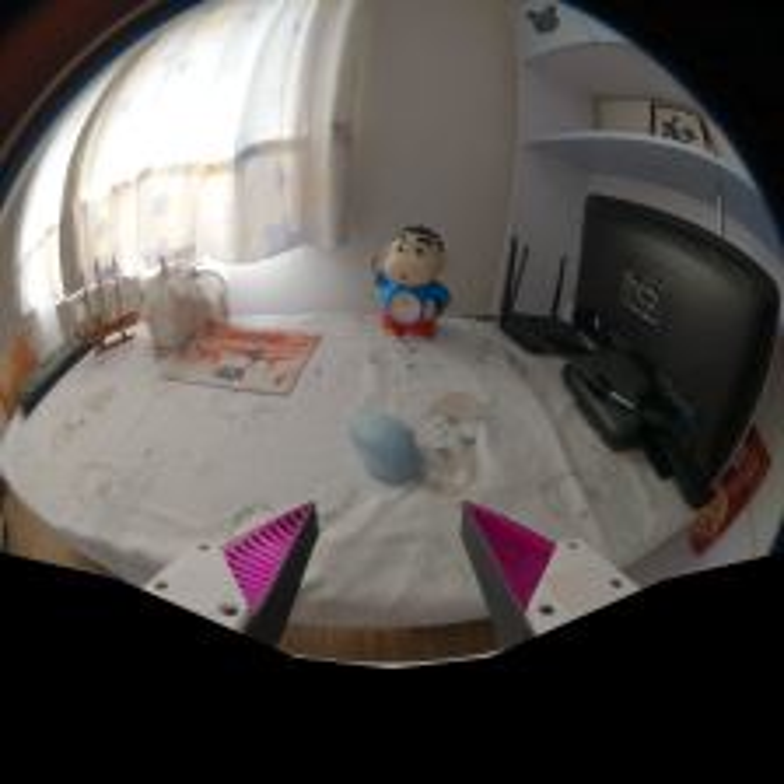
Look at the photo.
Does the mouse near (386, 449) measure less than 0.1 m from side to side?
yes

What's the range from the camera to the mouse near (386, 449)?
about 323 mm

